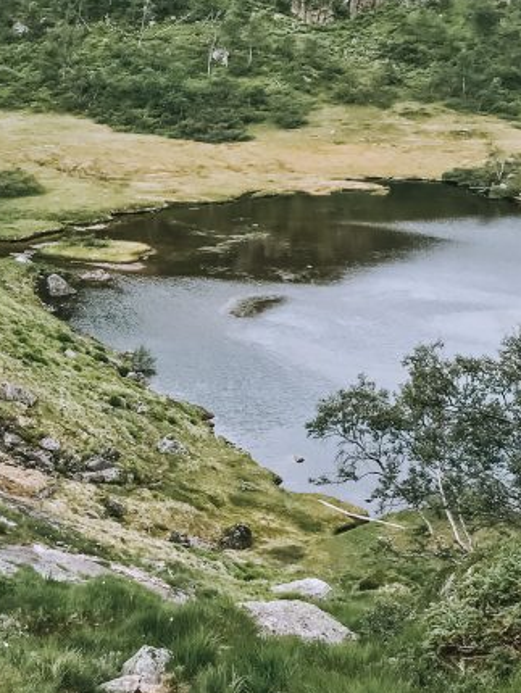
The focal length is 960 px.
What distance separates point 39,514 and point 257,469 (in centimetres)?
1951

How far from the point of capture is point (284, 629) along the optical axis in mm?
15869

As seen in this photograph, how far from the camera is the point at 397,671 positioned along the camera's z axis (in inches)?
378

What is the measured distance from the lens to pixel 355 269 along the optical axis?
77278 millimetres

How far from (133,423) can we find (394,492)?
10.7 m

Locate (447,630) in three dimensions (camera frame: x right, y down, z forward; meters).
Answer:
(1.89, 2.91, 9.84)

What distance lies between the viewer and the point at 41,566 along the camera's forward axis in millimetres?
17272

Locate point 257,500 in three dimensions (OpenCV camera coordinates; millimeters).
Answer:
(-164, 6026, 37135)

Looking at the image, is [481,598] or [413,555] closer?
[481,598]

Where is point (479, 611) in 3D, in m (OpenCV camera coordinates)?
(2.27, 2.78, 10.12)

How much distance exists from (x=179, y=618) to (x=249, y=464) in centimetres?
2826

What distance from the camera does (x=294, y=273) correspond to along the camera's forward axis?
75625mm

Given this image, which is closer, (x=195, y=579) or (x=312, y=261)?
(x=195, y=579)

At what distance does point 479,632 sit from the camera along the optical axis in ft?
31.9

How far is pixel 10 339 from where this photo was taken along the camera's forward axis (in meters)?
41.2

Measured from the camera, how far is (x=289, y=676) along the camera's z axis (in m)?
9.64

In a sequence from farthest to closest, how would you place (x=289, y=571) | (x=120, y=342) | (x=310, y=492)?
(x=120, y=342) → (x=310, y=492) → (x=289, y=571)

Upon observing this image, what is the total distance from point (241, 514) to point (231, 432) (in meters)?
12.6

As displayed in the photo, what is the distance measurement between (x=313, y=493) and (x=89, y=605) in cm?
2830

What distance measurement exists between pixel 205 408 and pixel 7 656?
127 feet

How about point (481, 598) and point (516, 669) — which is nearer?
point (516, 669)

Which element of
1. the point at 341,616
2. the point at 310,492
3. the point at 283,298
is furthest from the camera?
the point at 283,298

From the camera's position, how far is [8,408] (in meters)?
32.9
